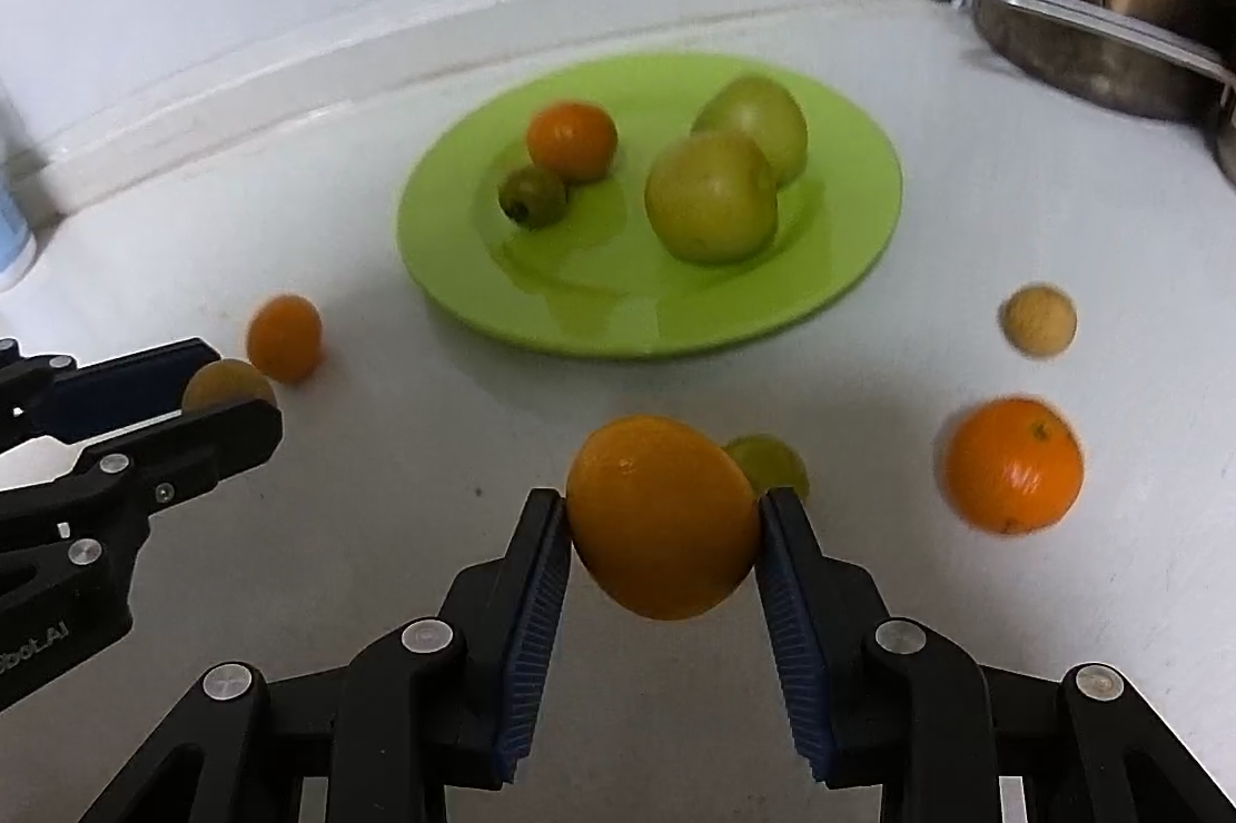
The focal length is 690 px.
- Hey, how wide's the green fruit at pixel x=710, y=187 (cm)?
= 4.8
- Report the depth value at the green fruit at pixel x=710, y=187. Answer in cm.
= 23.9
